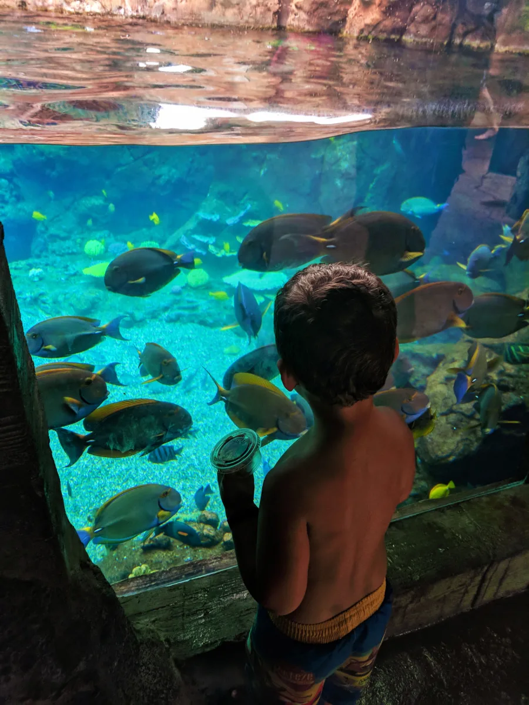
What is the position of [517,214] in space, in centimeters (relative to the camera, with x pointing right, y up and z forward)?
(538, 294, 834)

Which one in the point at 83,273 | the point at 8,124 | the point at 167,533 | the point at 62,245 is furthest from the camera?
the point at 62,245

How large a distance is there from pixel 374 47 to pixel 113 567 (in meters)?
9.72

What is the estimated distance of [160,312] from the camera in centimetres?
1052

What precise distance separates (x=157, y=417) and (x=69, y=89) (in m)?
4.21

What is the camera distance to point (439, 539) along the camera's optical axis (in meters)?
2.28

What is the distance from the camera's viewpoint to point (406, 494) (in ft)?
4.14

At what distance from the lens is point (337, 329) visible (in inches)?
32.6

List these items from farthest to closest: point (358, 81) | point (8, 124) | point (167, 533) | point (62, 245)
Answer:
point (62, 245), point (358, 81), point (8, 124), point (167, 533)

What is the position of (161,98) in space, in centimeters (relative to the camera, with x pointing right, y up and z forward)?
(-123, 303, 470)

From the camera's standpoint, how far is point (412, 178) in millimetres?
13984

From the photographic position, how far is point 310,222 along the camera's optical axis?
259 centimetres

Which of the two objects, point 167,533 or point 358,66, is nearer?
point 167,533

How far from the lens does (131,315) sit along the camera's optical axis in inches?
404

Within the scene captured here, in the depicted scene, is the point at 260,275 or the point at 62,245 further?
the point at 62,245

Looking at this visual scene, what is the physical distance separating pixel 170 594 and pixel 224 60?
6.83 meters

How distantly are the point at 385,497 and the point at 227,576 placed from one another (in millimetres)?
1267

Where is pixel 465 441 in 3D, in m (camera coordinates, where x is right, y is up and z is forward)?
(2.17, -0.96, 4.24)

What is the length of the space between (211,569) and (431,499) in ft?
4.99

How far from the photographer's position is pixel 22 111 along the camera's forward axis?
4145 millimetres

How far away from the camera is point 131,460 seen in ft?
14.2

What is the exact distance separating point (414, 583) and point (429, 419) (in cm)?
95
